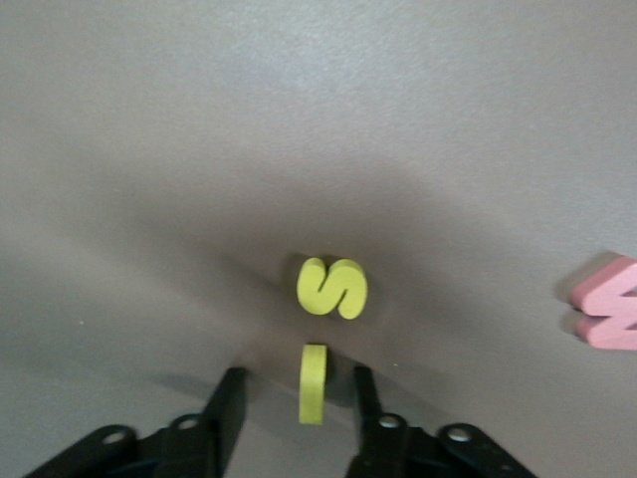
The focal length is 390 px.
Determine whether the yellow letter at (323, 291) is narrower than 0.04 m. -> Yes
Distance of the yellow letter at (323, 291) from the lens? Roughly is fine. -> ~0.14 m
